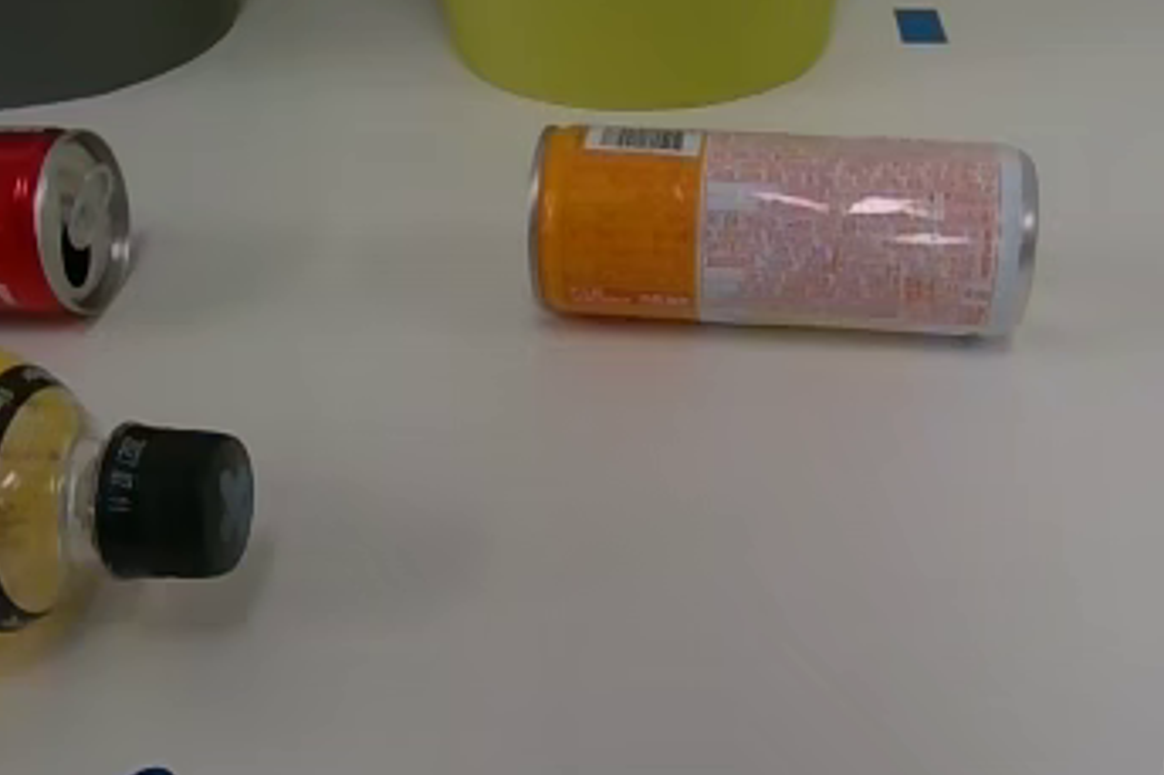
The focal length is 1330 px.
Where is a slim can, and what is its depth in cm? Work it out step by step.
Pixel: (790, 228)
Endpoints: (533, 220), (1033, 244)
Apparent size = √((1033 − 533)² + (244 − 220)²) = 501 px
Actual size ≈ 13.0 cm
Distance from the camera = focal length × actual size / apparent size = 1330 × 13.0 / 501 = 34.5 cm
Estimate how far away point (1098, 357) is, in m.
0.369
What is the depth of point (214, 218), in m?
0.431
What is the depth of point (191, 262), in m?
0.410
